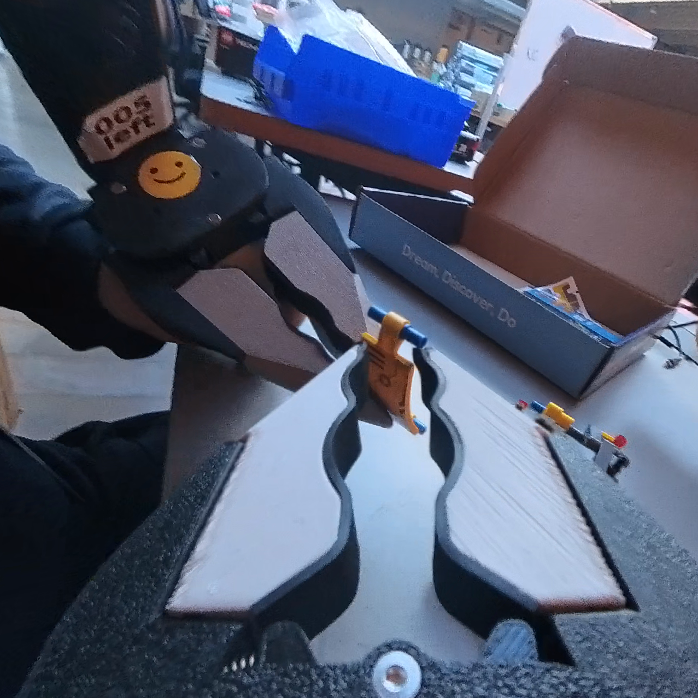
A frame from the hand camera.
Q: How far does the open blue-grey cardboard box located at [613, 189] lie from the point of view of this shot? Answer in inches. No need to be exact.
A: It's 22 inches away.
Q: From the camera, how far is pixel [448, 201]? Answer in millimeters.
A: 622 millimeters from the camera.
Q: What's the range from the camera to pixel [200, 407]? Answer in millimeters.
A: Estimated at 257 millimeters.
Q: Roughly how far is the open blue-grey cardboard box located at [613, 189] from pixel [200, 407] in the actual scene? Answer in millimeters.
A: That's roughly 574 millimeters.
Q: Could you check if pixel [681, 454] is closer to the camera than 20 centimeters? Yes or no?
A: no
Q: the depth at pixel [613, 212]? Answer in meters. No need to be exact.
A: The depth is 0.55 meters.
